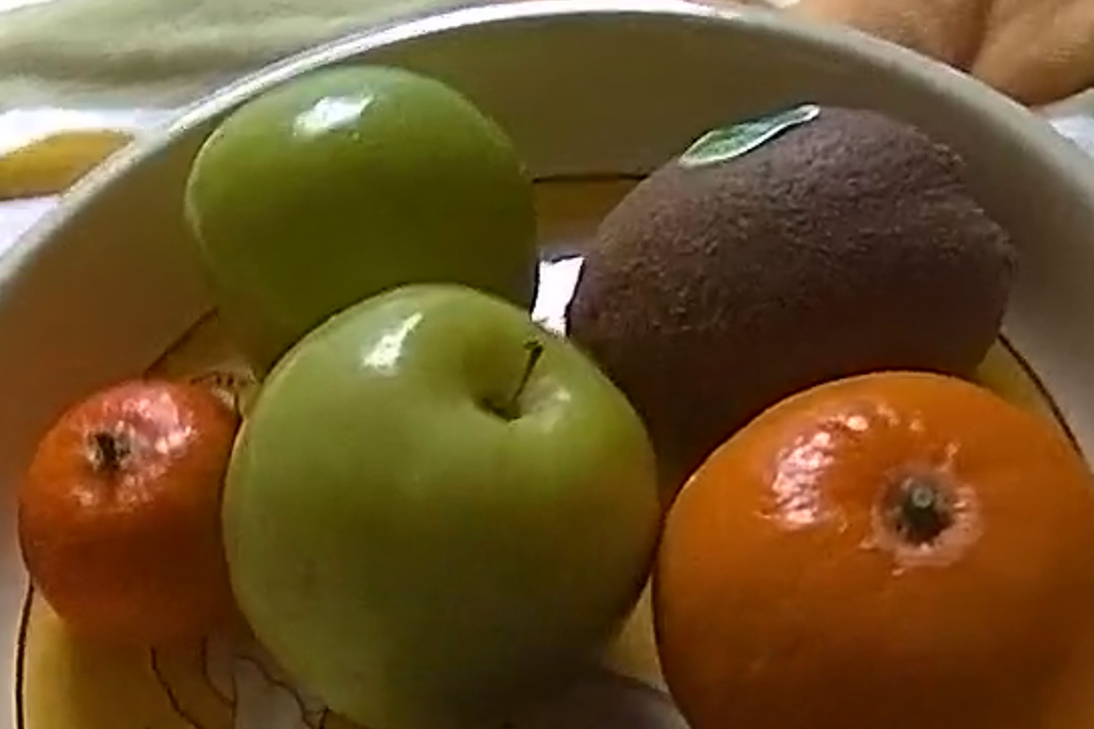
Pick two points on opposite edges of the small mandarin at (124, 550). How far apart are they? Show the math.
Real span: about 3.8 cm
Endpoints: (122, 649), (130, 382)
Apparent span = sqrt((130 - 122)^2 + (649 - 382)^2) = 267 px
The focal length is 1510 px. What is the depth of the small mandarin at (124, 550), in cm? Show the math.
Depth = focal length * real span / apparent span = 1510 * 3.8 / 267 = 21.5 cm
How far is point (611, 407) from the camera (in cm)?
18.3
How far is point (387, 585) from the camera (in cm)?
17.6
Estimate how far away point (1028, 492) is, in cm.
16.5
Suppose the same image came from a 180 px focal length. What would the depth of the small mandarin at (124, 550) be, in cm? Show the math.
Depth = focal length * real span / apparent span = 180 * 3.8 / 267 = 2.6 cm
